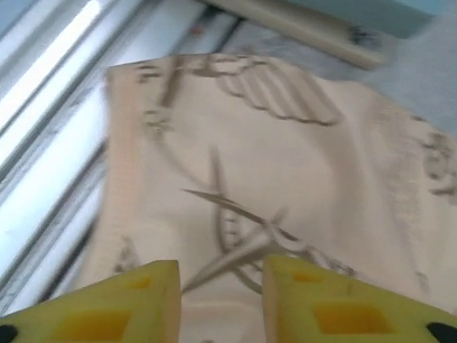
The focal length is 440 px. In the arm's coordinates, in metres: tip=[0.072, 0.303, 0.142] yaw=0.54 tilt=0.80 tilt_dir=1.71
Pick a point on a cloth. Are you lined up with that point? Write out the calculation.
Cloth: pixel (244, 157)
Spot straight below the gripper: (126, 259)
Offset right in the image ≈ 0.058 m
Offset up in the image ≈ 0.049 m
Image right, in the arm's axes = (cos(yaw), sin(yaw)) = (cos(0.54), sin(0.54)) = (0.858, 0.514)
Image up, in the arm's axes = (-sin(yaw), cos(yaw)) = (-0.514, 0.858)
Move = offset right × image right + offset up × image up = 0.058 × (0.858, 0.514) + 0.049 × (-0.514, 0.858) = (0.025, 0.072) m
New position = tip + move = (0.072, 0.303) + (0.025, 0.072) = (0.097, 0.375) m
Length of the move = √(0.025² + 0.072²) = 0.076 m
Lined up (within 0.02 m)? 0.076 ≥ 0.02, so no
